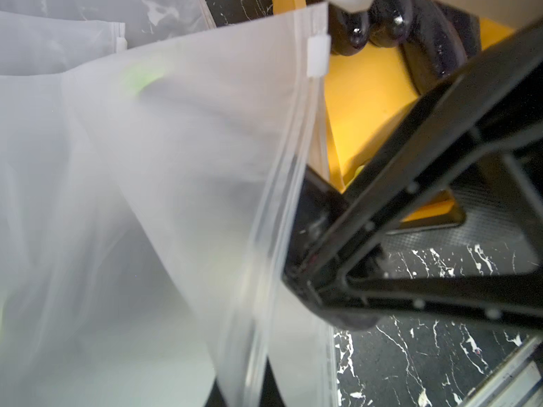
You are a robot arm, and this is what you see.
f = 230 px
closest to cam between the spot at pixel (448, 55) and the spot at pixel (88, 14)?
The spot at pixel (88, 14) is in front.
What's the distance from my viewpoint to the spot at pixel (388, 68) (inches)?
10.4 inches.
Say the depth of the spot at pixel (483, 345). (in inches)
Its depth is about 11.5 inches.
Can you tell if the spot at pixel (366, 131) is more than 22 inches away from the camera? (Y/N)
N
